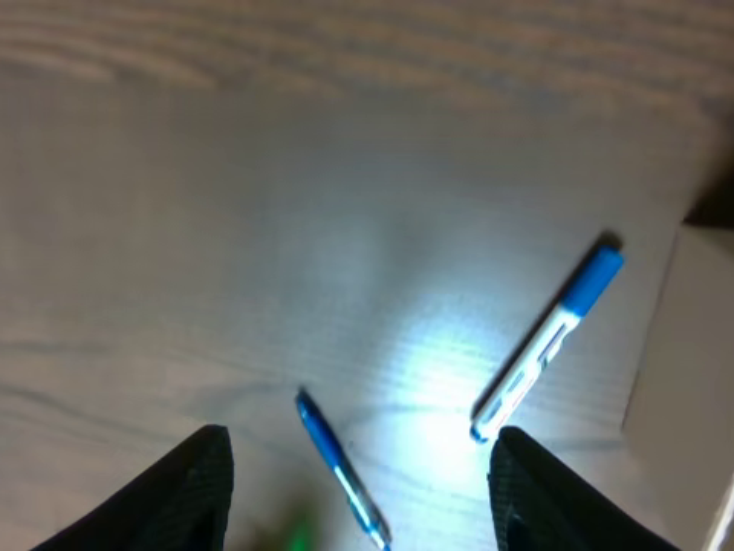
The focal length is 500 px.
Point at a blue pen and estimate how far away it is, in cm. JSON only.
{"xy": [586, 290], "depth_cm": 26.1}
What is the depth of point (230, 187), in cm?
28.9
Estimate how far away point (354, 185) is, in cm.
27.6
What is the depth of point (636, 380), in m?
0.287
